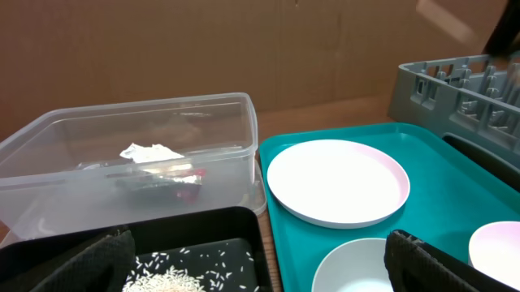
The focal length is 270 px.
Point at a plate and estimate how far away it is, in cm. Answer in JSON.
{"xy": [338, 182], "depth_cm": 37.1}
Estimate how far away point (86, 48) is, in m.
0.498
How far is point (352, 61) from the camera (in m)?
0.620
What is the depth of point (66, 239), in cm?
27.1
